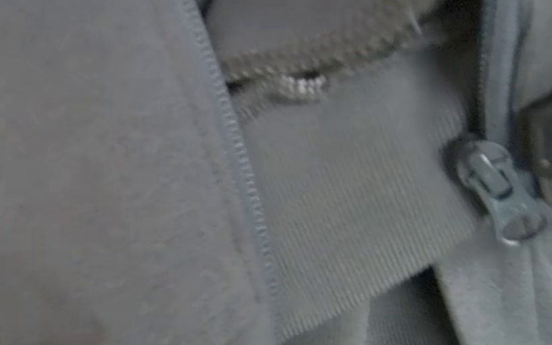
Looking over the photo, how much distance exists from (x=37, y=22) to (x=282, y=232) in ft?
0.23

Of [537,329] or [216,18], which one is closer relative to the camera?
[216,18]

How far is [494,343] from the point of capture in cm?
13.2

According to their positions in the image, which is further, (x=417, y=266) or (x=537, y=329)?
(x=537, y=329)

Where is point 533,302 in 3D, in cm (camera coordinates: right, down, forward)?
(7.0, 3.5, 14.0)

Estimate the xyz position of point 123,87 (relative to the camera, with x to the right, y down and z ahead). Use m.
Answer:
(-0.033, -0.017, 0.094)

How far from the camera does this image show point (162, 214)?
0.296 feet

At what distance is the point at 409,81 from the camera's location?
0.373ft

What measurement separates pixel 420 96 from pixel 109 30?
0.235 ft

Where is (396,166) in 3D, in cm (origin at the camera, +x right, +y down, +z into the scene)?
(2.7, -0.1, 11.3)

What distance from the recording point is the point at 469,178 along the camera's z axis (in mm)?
115

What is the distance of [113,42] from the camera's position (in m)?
0.10

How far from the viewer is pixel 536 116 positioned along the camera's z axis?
4.23 inches

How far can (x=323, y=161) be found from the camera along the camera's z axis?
4.41 inches

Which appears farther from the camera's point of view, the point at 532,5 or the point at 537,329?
the point at 537,329

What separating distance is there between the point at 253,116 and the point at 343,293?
4.5 centimetres

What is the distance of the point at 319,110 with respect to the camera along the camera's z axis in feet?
0.37

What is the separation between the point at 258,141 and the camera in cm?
11.2
